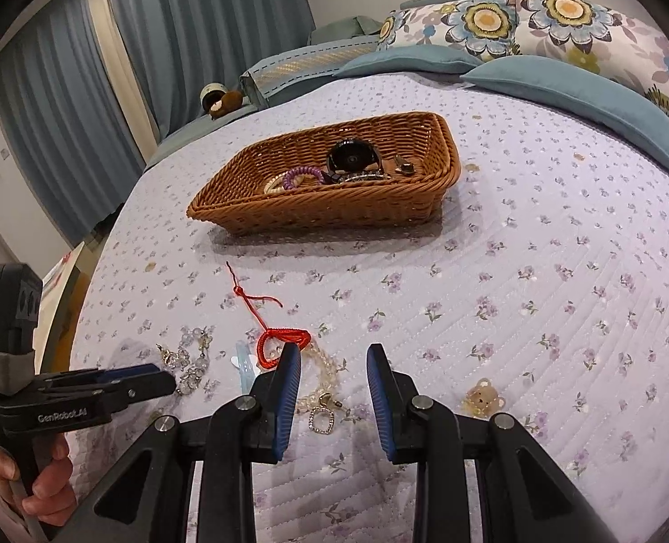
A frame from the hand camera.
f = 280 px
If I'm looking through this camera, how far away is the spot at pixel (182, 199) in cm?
45.9 centimeters

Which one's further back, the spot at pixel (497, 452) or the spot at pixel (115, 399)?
The spot at pixel (115, 399)

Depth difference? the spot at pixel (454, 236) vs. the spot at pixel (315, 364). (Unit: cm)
4.7 centimeters

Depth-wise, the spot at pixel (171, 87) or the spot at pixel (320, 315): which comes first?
The spot at pixel (320, 315)

